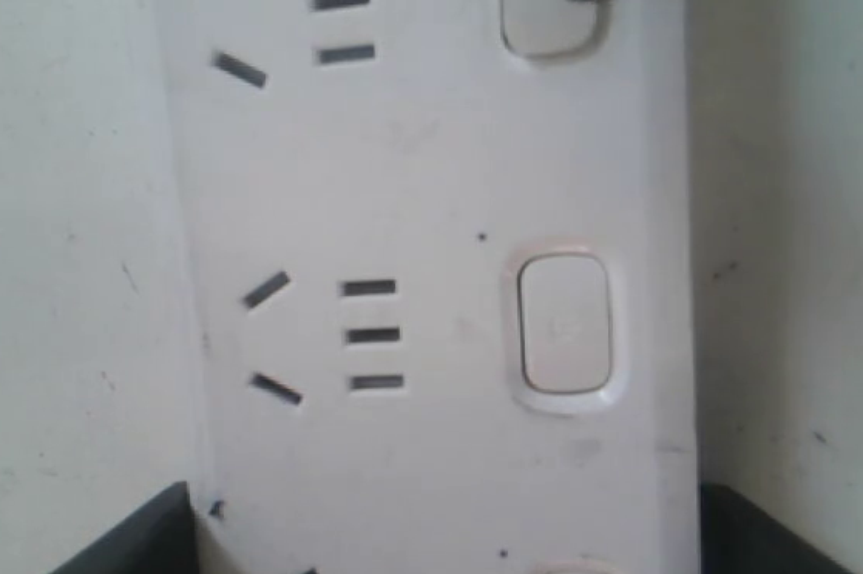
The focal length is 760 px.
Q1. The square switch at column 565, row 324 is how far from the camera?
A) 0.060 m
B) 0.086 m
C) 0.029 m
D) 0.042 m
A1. B) 0.086 m

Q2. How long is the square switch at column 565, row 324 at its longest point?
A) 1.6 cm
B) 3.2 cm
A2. A) 1.6 cm

